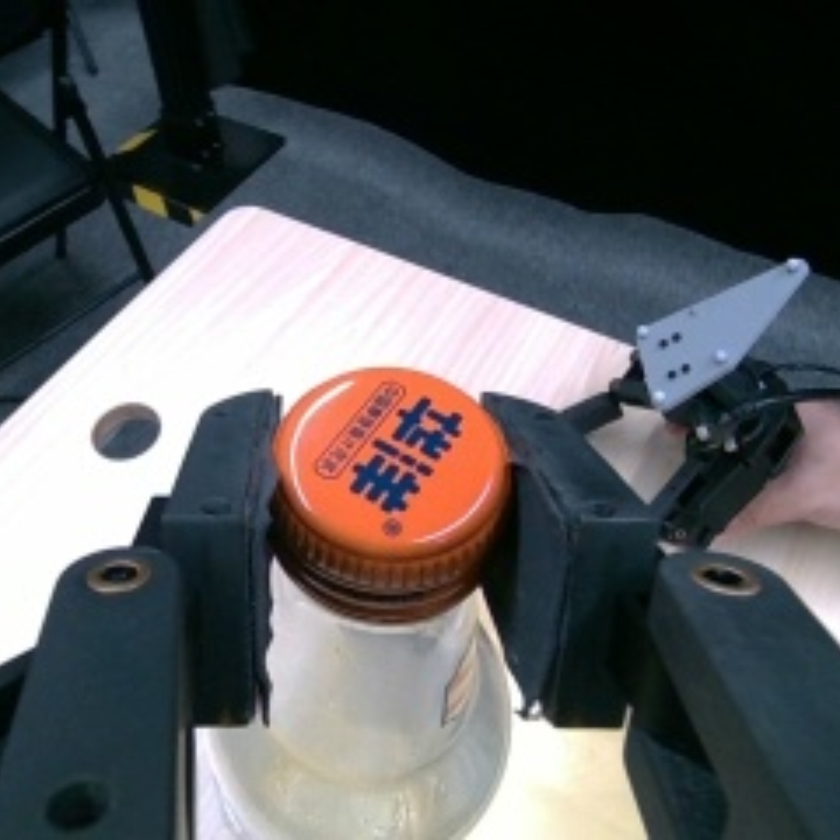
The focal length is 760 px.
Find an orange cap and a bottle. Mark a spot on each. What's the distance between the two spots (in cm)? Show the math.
Orange cap: at (390, 446), depth ≈ 9.0 cm
Bottle: at (411, 691), depth ≈ 10.3 cm
Gap across the image ≈ 3.4 cm
Depth gap = 10.3 - 9.0 = 1.3 cm
Straight-line distance = sqrt(gap across the image^2 + depth gap^2) = sqrt(3.4^2 + 1.3^2) = 3.6 cm
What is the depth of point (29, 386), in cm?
145.7
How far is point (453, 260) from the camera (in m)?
1.51
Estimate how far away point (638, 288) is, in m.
1.42
